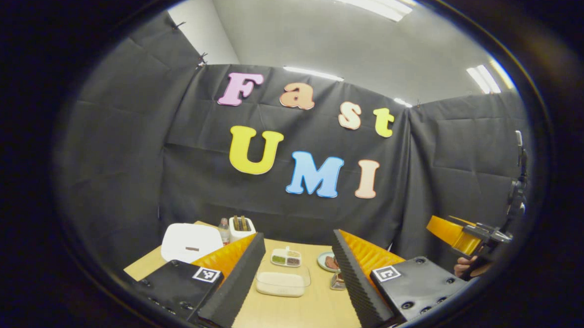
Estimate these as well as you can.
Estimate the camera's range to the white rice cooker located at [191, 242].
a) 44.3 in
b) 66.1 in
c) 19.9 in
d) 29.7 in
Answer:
c
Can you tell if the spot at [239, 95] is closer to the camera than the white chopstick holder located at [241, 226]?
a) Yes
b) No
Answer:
b
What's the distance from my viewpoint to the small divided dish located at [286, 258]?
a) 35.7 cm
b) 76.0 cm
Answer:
b
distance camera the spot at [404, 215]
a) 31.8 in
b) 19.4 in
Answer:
a
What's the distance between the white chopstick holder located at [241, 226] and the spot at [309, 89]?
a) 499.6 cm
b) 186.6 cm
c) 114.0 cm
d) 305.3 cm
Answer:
c
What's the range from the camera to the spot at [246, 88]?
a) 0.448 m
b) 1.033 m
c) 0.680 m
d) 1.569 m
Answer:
b
